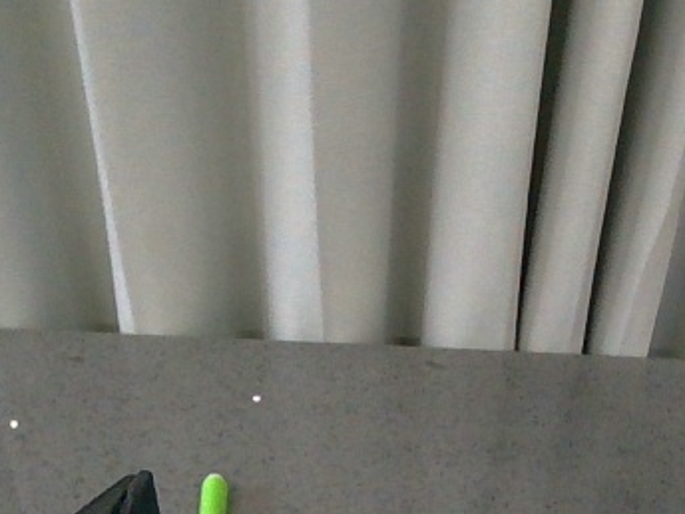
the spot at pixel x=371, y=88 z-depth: 57.9cm
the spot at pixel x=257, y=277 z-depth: 68.9cm
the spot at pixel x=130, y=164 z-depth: 60.3cm
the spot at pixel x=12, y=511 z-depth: 48.7cm
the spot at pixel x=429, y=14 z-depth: 57.4cm
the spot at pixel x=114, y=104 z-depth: 57.9cm
